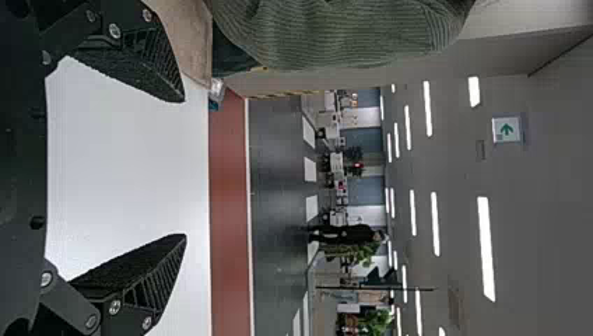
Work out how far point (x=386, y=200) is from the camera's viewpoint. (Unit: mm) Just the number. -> 9563
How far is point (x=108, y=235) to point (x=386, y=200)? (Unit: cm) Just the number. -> 969.8
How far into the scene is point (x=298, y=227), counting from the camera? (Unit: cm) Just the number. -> 587.2
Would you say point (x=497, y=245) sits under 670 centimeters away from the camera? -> Yep.
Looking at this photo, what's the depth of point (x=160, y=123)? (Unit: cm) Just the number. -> 48.3
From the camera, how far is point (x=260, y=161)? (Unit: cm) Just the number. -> 382.3
